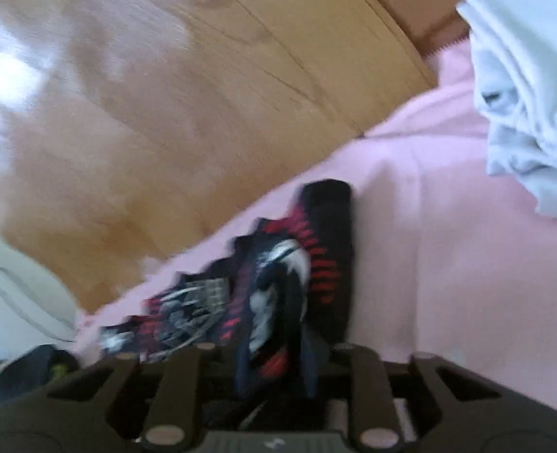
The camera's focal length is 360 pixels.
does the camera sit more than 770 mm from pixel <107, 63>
No.
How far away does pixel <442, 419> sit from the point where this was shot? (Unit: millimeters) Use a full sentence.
Relative to the camera, pixel <442, 419> sits at a depth of 57 mm.
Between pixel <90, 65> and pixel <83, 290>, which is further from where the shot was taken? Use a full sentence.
Comparing pixel <90, 65> and pixel <83, 290>, the more distant object is pixel <83, 290>.
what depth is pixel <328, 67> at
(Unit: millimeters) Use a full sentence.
The z-distance from the camera to pixel <328, 67> is 293 mm.
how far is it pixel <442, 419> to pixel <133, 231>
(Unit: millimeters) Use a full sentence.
The direct distance between pixel <442, 419> and pixel <133, 231> works out to 535 mm.
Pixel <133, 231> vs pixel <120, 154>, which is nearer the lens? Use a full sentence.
Of the two, pixel <133, 231> and pixel <120, 154>, the one nearest the camera is pixel <120, 154>.
